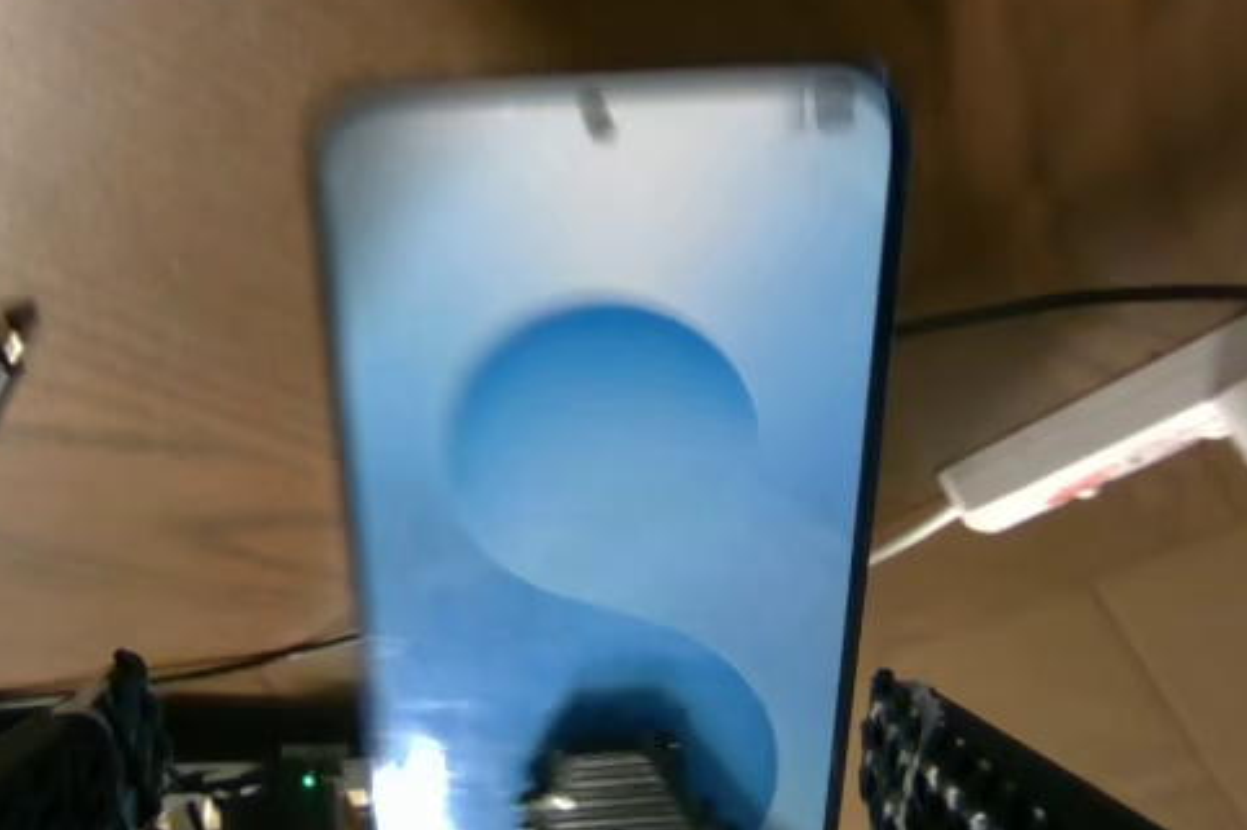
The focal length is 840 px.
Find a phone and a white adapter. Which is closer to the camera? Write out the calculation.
Phone: at (609, 239), depth: about 10.5 cm
White adapter: at (1243, 389), depth: about 30.6 cm
Compare the depths: 10.5 < 30.6
Answer: phone
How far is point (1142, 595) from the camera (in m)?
0.664
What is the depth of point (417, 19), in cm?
14.0
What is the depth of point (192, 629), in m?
0.330
